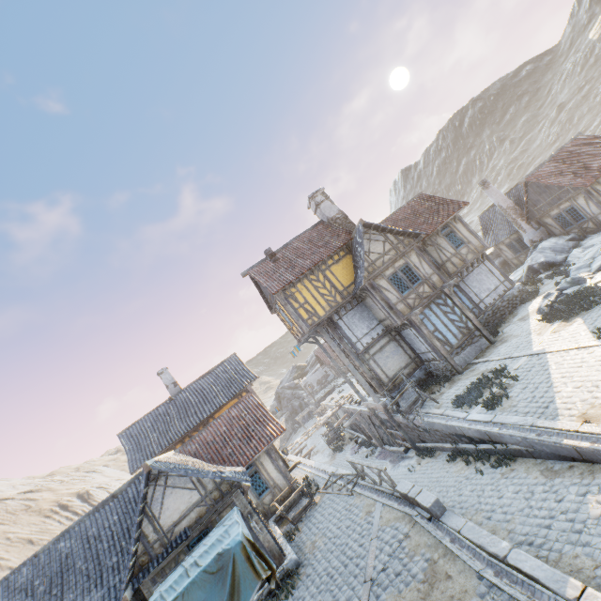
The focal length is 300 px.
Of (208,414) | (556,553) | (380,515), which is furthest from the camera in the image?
(208,414)

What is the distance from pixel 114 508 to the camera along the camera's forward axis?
12.3 meters

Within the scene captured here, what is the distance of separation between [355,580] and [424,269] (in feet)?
47.9

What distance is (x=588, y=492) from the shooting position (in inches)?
263

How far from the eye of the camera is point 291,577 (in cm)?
1084

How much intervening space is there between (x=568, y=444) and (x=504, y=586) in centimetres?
378

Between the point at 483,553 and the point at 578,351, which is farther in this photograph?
the point at 578,351

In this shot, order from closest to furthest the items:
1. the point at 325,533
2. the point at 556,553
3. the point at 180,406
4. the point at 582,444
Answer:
the point at 556,553, the point at 582,444, the point at 325,533, the point at 180,406

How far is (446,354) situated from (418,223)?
9.14m

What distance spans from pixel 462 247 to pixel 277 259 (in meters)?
12.1

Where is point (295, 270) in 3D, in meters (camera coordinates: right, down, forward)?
(-0.33, -1.86, 18.92)

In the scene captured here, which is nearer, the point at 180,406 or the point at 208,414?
the point at 208,414

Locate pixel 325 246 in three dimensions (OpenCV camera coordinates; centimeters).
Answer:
(165, -358, 1992)

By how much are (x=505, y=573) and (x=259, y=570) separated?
5.80 m

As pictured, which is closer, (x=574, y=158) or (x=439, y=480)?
(x=439, y=480)

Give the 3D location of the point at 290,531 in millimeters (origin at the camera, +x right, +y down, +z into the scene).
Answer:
(-451, 10592, 13750)

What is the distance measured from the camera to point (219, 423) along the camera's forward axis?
18.7 metres

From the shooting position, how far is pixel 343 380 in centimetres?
4384

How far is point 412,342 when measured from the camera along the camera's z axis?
18.5 m

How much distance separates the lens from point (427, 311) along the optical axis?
17.3 m

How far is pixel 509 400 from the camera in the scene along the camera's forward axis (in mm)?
10930

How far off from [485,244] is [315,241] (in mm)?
11066

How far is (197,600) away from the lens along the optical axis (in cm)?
773
